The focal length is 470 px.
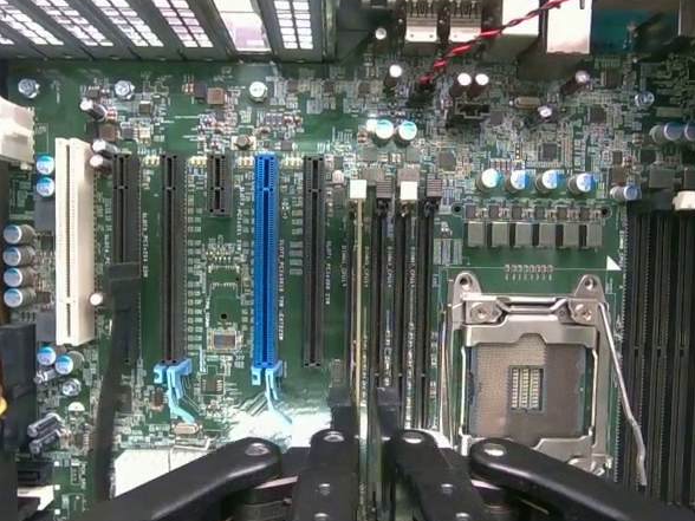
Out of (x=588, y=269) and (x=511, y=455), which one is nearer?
(x=511, y=455)

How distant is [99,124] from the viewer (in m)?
0.20

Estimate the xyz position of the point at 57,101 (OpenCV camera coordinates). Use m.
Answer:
(-0.128, -0.070, 0.200)

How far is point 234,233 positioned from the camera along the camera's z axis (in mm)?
205

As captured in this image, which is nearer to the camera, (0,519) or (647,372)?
(0,519)

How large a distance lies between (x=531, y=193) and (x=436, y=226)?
0.04 meters

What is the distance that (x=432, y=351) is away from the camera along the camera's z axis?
209 mm

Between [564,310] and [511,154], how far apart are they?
0.241 feet

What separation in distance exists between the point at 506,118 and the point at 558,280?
0.249ft

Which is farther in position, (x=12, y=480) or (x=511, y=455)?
(x=12, y=480)

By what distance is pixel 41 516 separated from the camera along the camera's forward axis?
0.20 meters

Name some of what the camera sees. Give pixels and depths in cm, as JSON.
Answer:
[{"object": "empty processor socket", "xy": [530, 379], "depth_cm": 20.9}, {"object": "ram", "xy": [359, 279], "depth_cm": 20.4}]

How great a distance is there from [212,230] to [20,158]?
85 mm

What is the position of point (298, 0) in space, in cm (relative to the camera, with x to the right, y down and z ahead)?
(-1.6, -8.7, 15.4)

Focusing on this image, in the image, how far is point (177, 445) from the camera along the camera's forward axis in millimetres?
208

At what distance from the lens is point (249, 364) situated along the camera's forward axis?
20.8 centimetres

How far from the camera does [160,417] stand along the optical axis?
20.8cm

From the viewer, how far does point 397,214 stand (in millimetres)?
203
